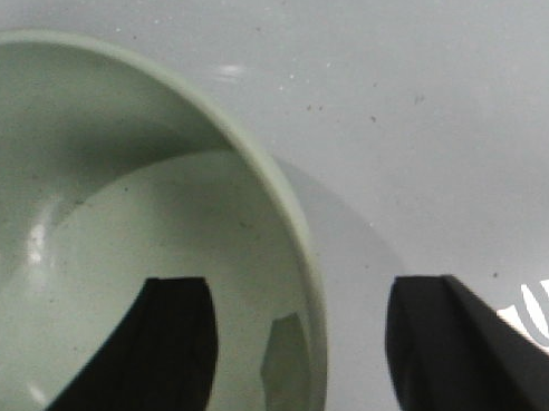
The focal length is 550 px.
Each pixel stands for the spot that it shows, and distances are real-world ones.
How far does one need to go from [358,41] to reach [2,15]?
0.401 feet

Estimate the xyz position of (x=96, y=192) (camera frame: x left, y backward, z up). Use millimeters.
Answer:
(59, -184, 5)

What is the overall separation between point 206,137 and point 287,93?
2.9 cm

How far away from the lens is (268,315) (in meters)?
0.174

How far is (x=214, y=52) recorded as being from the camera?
0.561 ft

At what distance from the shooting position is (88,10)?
0.590 ft

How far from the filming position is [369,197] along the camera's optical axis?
0.166 m

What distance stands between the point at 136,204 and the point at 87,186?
0.018 m

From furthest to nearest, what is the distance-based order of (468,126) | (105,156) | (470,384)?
(105,156) → (468,126) → (470,384)

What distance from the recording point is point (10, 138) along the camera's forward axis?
0.550ft

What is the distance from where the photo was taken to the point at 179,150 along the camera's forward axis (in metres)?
0.174

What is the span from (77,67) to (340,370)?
4.81 inches

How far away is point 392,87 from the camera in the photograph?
0.159 m

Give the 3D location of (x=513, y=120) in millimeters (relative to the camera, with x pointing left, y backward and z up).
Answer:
(-67, -153, 24)

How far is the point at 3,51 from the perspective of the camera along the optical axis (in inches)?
6.26

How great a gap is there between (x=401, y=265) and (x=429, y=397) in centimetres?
8.6

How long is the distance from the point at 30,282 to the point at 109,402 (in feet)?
0.402

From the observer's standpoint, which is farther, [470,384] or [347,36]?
[347,36]

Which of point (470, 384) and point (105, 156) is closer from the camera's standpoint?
point (470, 384)

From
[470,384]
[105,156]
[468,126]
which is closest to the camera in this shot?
[470,384]

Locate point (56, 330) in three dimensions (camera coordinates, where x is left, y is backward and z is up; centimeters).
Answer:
(7.3, -19.0, -4.2)

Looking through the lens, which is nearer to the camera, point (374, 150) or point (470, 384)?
point (470, 384)

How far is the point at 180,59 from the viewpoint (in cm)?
17.4
